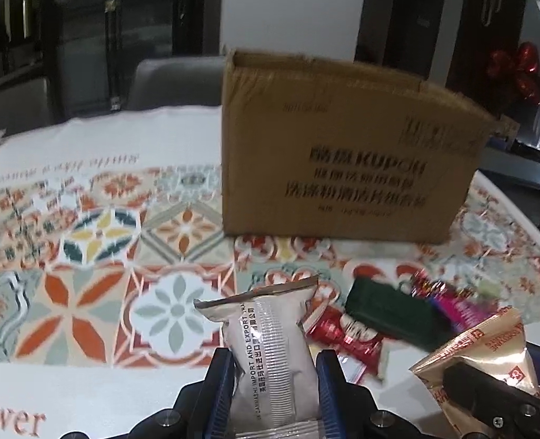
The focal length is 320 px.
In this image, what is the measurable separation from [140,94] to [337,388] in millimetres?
735

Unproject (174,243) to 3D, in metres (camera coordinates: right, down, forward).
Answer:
(-0.087, 0.021, 0.285)

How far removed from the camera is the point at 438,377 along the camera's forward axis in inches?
4.95

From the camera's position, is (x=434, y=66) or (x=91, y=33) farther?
(x=434, y=66)

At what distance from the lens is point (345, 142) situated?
24.2 cm

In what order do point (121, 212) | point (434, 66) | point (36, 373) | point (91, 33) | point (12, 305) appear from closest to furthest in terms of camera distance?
point (36, 373) < point (12, 305) < point (121, 212) < point (91, 33) < point (434, 66)

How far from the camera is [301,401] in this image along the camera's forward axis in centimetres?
9.6

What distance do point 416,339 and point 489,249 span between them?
205 millimetres

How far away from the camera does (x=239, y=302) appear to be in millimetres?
119

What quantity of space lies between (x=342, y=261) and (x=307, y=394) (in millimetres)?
193

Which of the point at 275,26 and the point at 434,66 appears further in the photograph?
the point at 434,66

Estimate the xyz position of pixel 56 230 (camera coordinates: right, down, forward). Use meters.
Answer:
(-0.229, 0.002, 0.295)

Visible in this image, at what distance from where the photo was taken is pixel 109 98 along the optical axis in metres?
1.385

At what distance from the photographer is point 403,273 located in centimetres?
27.5

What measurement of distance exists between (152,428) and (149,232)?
0.254 metres

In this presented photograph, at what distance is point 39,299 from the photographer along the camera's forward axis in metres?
0.218

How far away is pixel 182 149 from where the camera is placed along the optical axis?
1.521 feet

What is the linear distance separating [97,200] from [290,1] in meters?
1.245

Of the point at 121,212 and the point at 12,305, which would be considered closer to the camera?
the point at 12,305

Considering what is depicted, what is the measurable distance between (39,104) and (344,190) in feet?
2.699

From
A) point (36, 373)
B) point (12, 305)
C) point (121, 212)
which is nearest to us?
point (36, 373)

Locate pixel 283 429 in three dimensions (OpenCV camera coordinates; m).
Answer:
(0.004, 0.069, 0.091)

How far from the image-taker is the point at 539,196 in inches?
95.42
